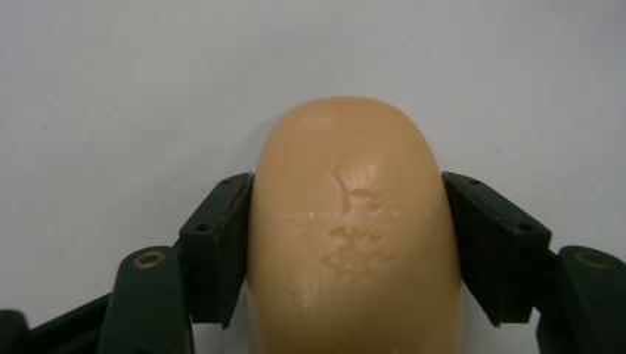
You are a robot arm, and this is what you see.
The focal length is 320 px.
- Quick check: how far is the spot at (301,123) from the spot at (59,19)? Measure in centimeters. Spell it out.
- Fourteen centimetres.
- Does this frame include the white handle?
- No.
